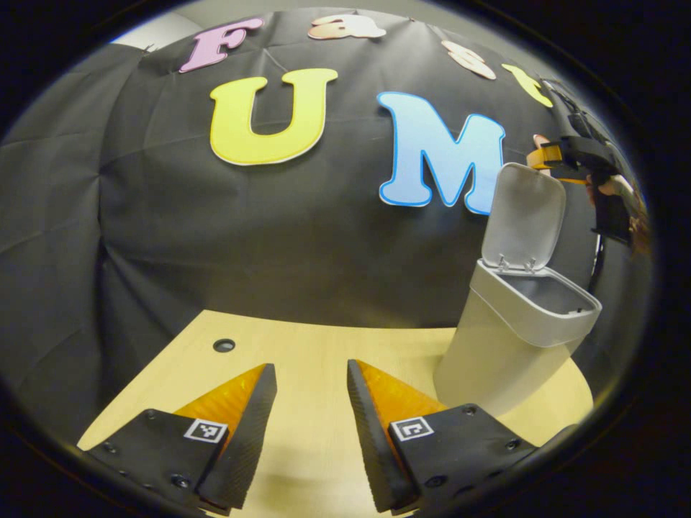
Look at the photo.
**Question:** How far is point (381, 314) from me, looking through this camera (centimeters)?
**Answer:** 59.8

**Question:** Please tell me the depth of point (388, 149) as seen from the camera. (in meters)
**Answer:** 0.475

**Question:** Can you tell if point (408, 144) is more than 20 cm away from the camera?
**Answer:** yes

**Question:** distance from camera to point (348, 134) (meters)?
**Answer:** 0.464

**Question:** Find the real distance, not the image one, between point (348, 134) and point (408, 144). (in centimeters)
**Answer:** 14.0

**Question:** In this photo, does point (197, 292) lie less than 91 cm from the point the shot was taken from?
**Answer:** yes

